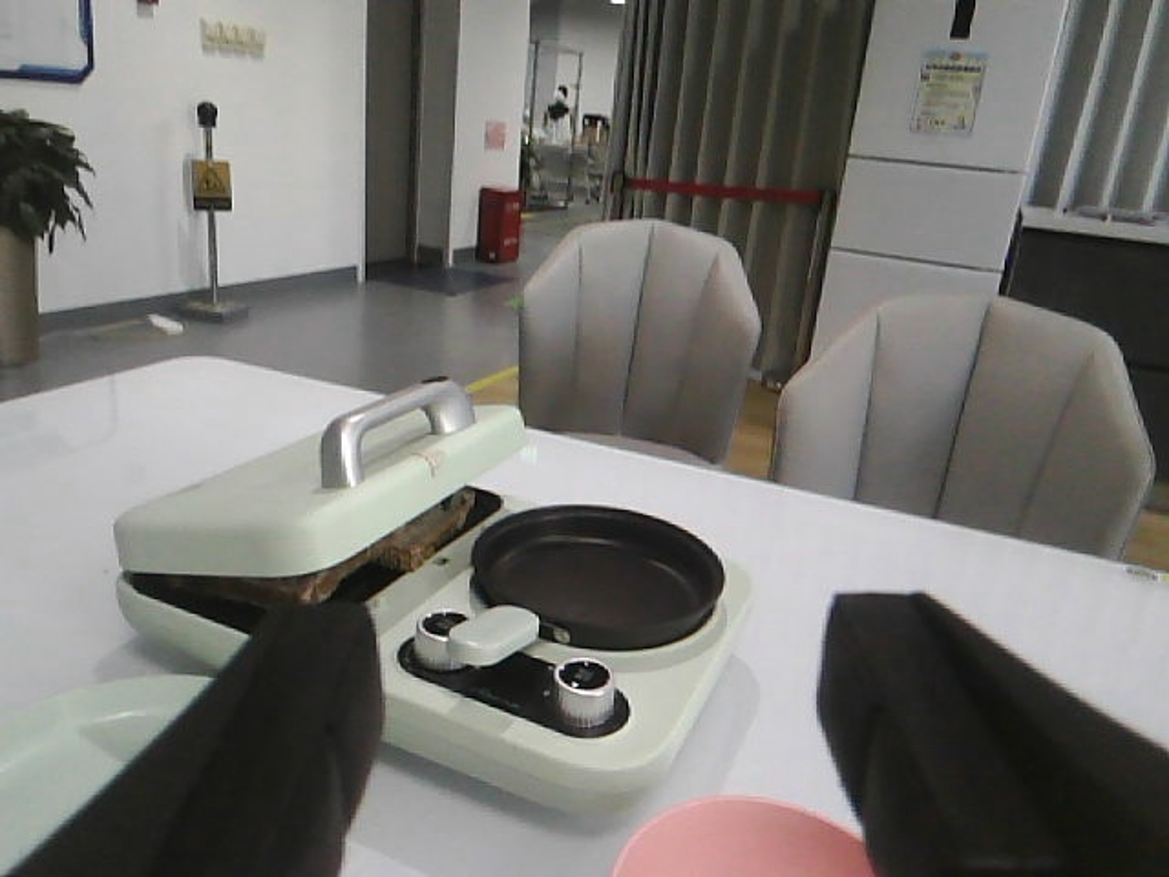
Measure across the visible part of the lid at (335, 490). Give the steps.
True size ≈ 25.8 cm
Opposite edges: (150, 573), (516, 410)
Size in the image = √((516 - 150)² + (573 - 410)²) = 401 px
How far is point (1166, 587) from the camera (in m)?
0.806
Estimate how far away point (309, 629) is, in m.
0.099
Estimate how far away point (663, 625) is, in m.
0.513
